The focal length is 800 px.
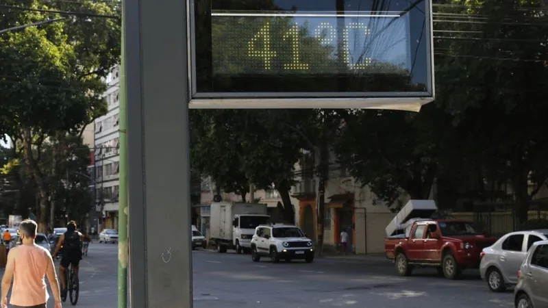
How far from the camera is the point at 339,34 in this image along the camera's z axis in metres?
3.91

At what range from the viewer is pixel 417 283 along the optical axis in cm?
2191

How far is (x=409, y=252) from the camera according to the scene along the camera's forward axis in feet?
82.8

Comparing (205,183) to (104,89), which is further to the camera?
(205,183)

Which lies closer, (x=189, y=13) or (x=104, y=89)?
(x=189, y=13)

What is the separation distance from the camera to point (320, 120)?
133 feet

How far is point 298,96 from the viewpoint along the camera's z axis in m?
3.76

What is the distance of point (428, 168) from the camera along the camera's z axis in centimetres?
3650

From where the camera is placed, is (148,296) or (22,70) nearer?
(148,296)

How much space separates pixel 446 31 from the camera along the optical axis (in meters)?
24.0

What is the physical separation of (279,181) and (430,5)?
131ft

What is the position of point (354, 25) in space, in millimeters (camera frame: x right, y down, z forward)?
(396, -631, 3918)

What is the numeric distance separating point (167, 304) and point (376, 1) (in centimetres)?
177

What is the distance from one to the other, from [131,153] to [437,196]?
40004mm

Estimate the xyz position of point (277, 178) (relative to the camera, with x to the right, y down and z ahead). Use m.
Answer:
(0.17, 1.36, 43.28)

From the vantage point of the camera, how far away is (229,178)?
4947cm

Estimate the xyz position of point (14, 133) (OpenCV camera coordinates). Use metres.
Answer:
(-11.59, -0.90, 35.62)

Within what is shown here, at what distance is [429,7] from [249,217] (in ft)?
145

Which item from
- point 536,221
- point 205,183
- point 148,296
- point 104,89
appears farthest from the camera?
point 205,183

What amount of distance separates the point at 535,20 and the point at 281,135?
1832 cm

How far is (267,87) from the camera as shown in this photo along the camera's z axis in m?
3.79

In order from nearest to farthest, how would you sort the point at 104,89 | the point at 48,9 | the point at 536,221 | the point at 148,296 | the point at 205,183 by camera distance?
the point at 148,296 → the point at 536,221 → the point at 48,9 → the point at 104,89 → the point at 205,183

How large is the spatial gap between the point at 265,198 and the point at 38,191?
18.1 metres
